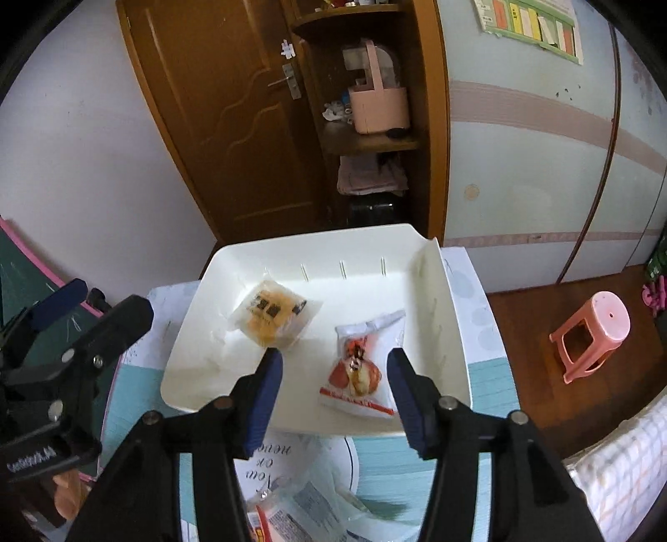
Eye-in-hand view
Of pixel (423, 367) and pixel (344, 272), the more remote from the camera is pixel (344, 272).
From the camera, pixel (222, 254) is more distant than pixel (426, 446) by 29 cm.
The distance from the camera to pixel (474, 255) is 86 cm.
Looking through the camera, pixel (438, 420) is about 7 cm away.
From the lens, pixel (411, 432) is about 8 cm away.
